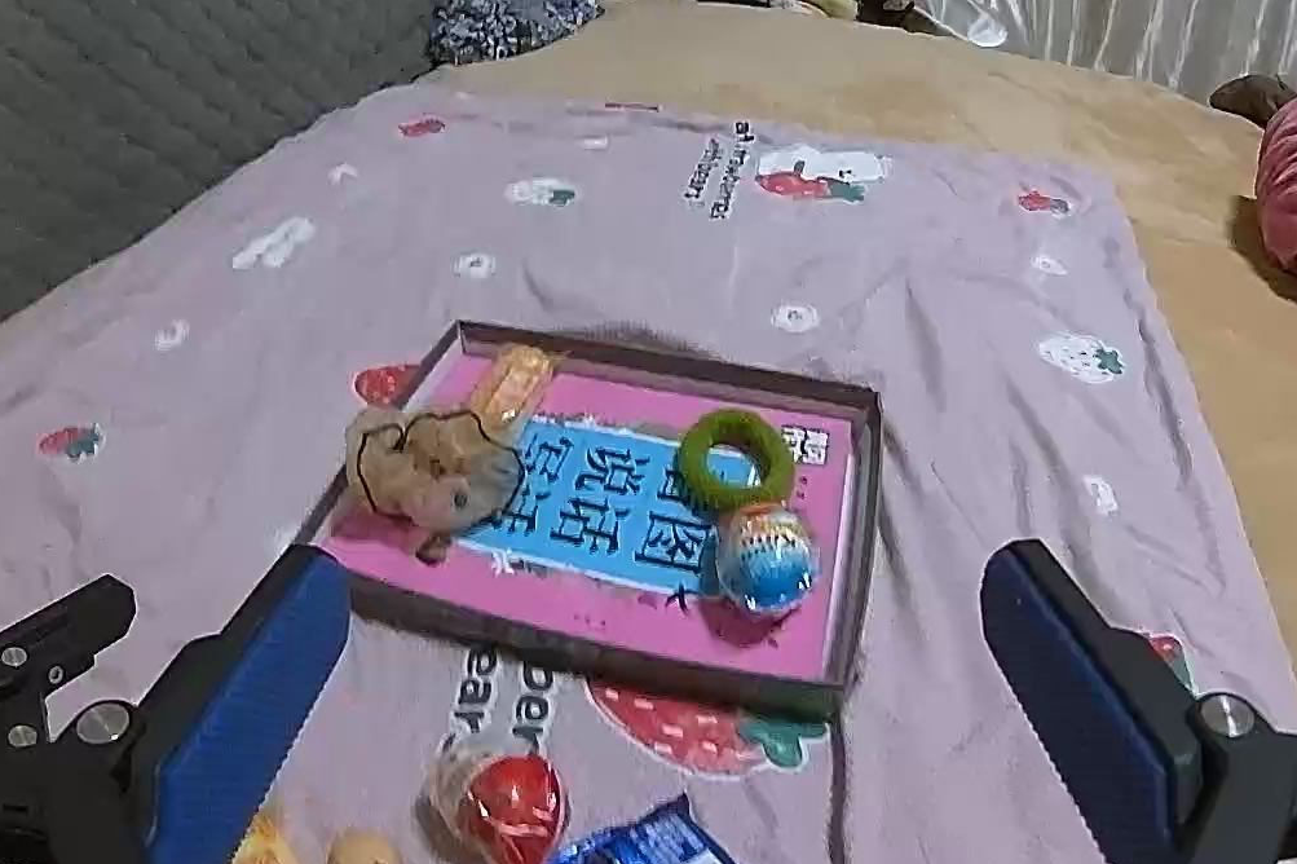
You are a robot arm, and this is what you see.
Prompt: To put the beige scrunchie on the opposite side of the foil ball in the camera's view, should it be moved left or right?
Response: right

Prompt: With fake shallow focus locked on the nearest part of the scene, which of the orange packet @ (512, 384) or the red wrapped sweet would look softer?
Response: the orange packet

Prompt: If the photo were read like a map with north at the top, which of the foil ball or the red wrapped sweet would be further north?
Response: the foil ball

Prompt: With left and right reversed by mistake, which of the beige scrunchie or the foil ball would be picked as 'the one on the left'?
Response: the foil ball

